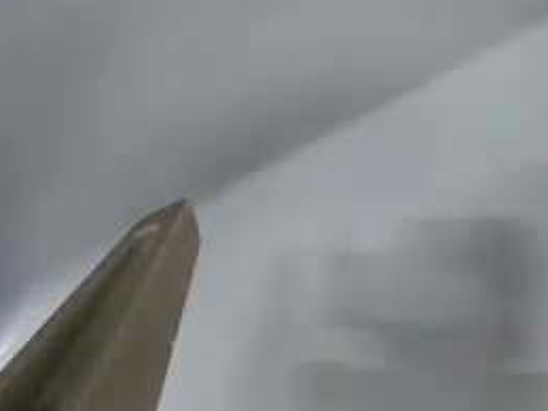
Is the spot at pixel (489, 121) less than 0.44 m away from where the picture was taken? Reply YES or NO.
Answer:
YES.
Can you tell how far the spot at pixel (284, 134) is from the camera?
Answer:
I'd estimate 0.263 m.
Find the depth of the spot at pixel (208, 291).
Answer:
It's 0.242 m away.
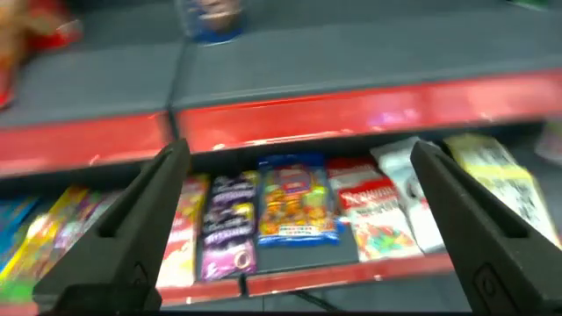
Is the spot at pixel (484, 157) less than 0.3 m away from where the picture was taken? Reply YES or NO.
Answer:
NO.
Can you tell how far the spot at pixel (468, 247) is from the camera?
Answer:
I'd estimate 0.089 m.
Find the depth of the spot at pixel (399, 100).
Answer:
It's 0.265 m away.
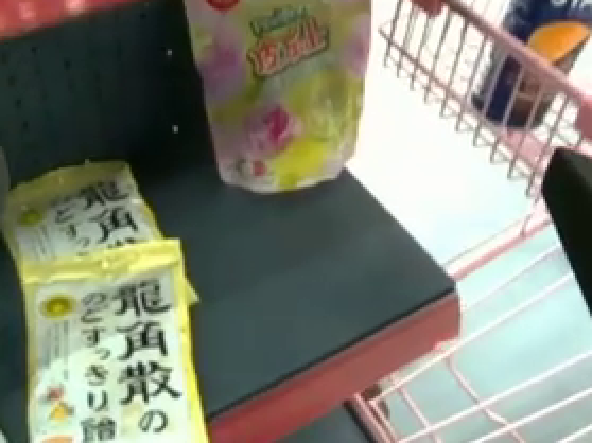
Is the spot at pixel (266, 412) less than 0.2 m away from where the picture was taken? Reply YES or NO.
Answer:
NO.
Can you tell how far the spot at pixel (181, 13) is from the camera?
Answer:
I'd estimate 0.620 m.
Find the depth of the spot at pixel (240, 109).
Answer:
It's 0.624 m away.
